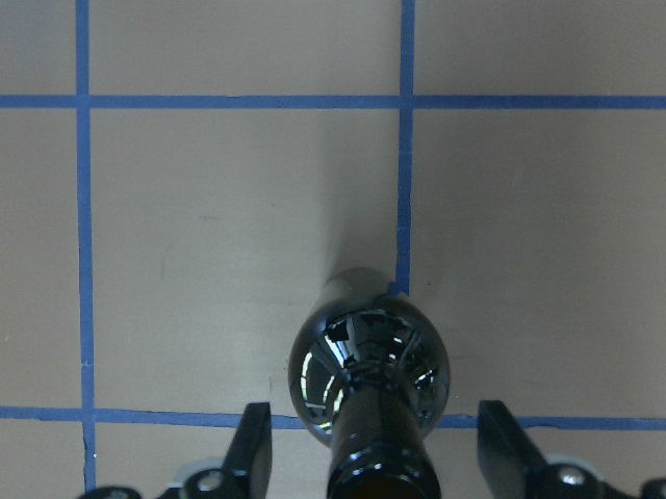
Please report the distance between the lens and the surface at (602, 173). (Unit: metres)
0.354
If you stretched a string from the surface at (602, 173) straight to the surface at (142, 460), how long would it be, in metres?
0.411
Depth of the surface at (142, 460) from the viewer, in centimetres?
37.4
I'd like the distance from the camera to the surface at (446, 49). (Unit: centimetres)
35.0
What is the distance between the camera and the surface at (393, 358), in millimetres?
192
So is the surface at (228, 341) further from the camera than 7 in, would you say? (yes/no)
Yes
